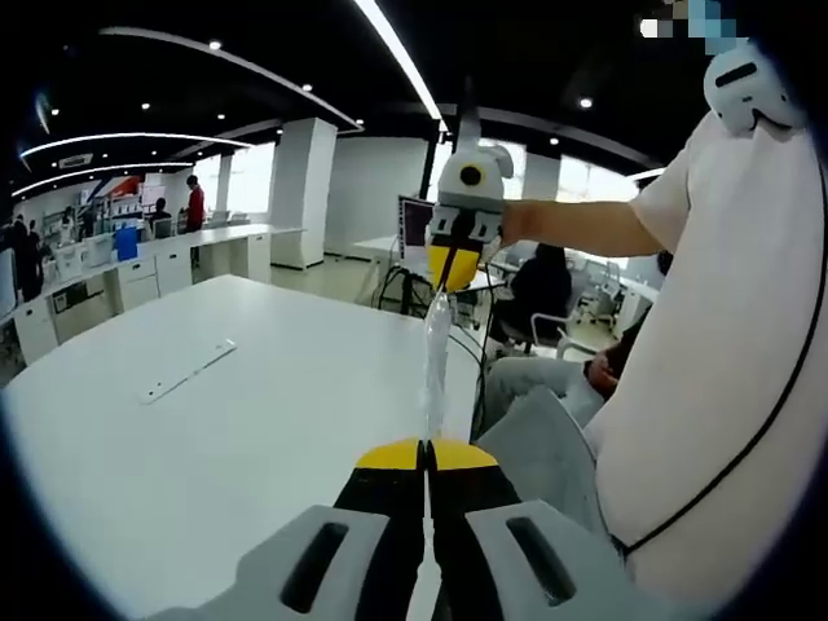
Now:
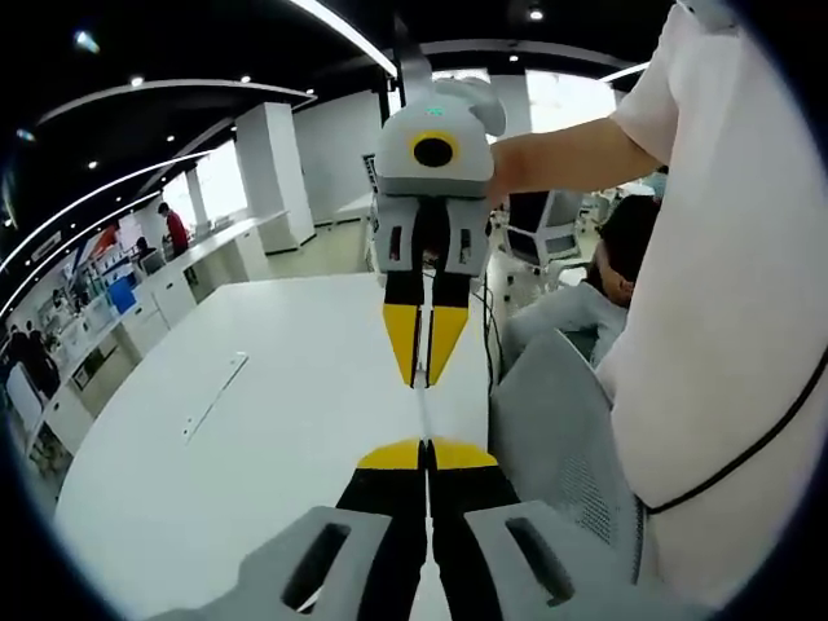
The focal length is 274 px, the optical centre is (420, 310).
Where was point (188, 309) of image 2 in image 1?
[183, 285]
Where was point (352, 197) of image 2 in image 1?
[369, 236]
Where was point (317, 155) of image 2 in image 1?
[347, 186]
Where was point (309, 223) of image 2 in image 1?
[320, 248]
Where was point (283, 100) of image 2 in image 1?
[333, 122]
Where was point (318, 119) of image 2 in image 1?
[358, 151]
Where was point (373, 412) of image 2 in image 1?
[351, 433]
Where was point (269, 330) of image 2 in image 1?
[263, 330]
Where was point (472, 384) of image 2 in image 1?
[454, 432]
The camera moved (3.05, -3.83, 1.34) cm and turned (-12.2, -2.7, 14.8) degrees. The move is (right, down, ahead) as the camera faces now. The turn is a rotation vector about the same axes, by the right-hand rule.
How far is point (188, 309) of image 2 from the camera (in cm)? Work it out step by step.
In image 1: (183, 285)
Lens distortion: too large to triangulate
Depth ≈ 183.7 cm
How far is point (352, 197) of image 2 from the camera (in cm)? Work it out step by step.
In image 1: (369, 236)
Lens distortion: too large to triangulate
Depth ≈ 456.2 cm
